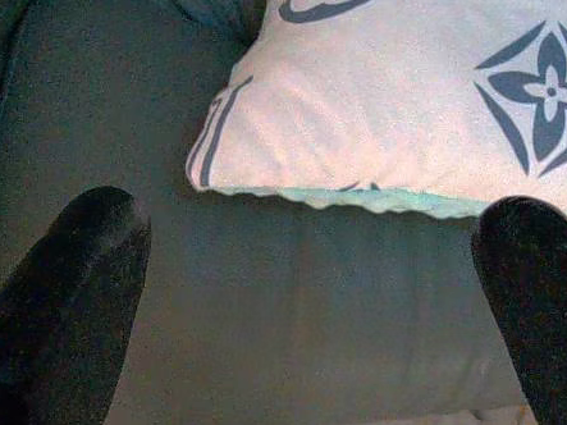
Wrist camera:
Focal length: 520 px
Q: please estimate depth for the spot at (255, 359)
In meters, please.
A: Looks like 0.251 meters.
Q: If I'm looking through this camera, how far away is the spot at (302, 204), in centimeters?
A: That's 24.9 centimeters.
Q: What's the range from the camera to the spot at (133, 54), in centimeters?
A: Maybe 26.9 centimeters.
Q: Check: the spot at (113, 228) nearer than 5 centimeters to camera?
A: no
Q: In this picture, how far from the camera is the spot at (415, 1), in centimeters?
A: It's roughly 21.2 centimeters from the lens.
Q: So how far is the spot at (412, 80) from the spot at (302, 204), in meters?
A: About 0.078 meters apart.
